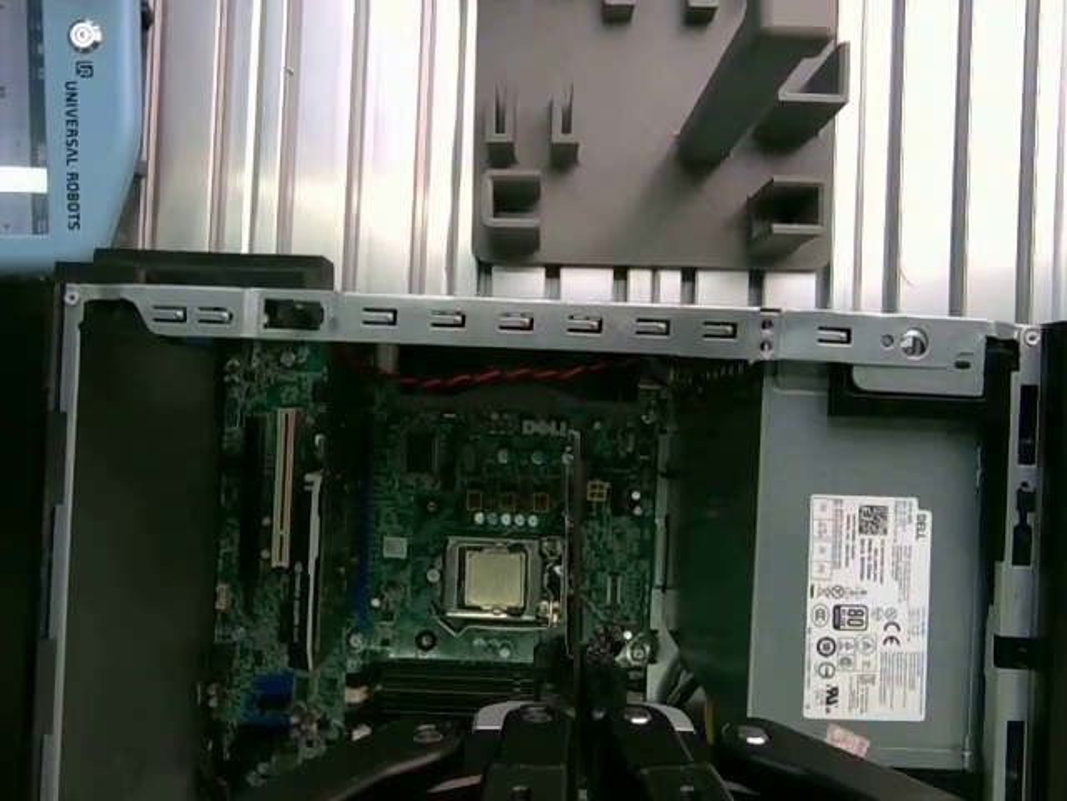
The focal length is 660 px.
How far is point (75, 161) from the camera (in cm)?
34.8
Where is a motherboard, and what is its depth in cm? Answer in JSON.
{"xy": [397, 549], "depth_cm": 36.7}
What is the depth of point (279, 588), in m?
0.366
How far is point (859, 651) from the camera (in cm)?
22.7
